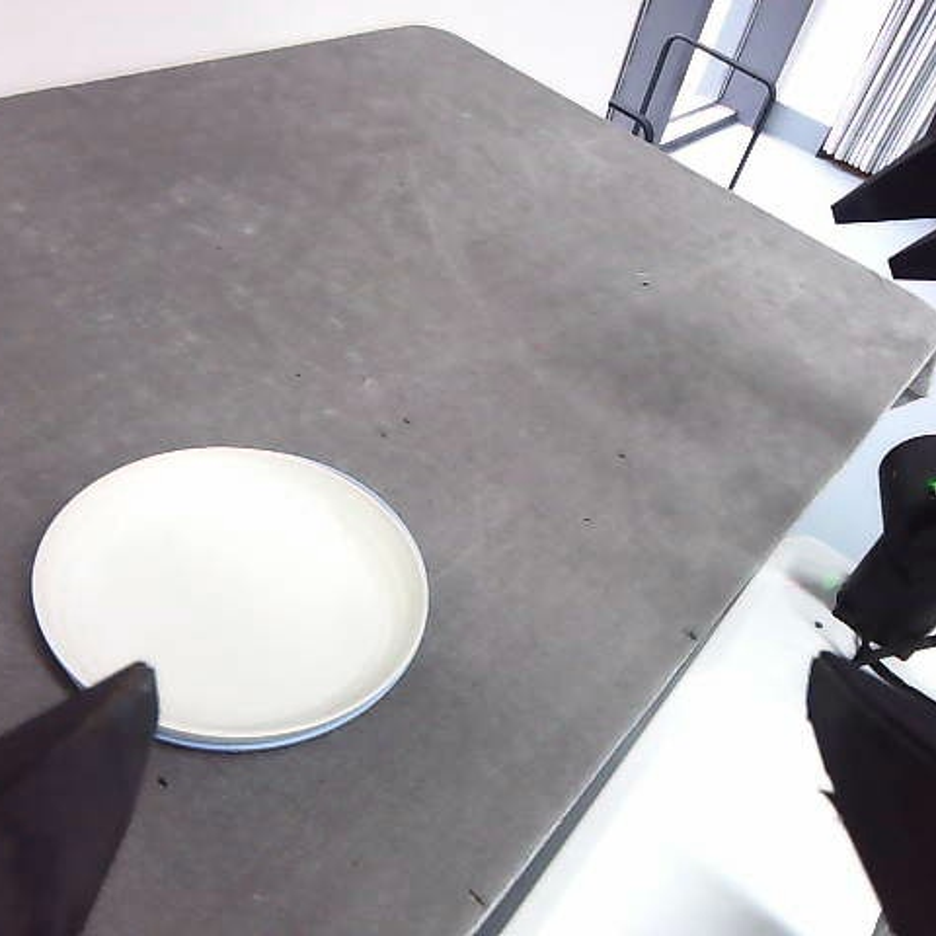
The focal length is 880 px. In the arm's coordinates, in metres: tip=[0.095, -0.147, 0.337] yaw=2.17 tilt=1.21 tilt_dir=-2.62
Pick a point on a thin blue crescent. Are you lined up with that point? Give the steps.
Thin blue crescent: at (262, 743)
Where the gripper would land if it went straight down: below the picture
Gap right in the picture ≈ -0.054 m
Gap up in the picture ≈ 0.169 m
Picture right, in the arm's axes = (cos(yaw), sin(yaw)) = (cos(2.17), sin(2.17)) = (-0.564, 0.826)
Picture up, in the arm's axes = (-sin(yaw), cos(yaw)) = (-0.826, -0.564)
Move = gap right × picture right + gap up × picture up = -0.054 × (-0.564, 0.826) + 0.169 × (-0.826, -0.564) = (-0.109, -0.140) m
Goal = tip + move = (0.095, -0.147) + (-0.109, -0.140) = (-0.014, -0.287) m
Distance to move = √((-0.109)² + (-0.140)²) = 0.177 m
Lined up (within 0.02 m)? 0.177 ≥ 0.02, so no
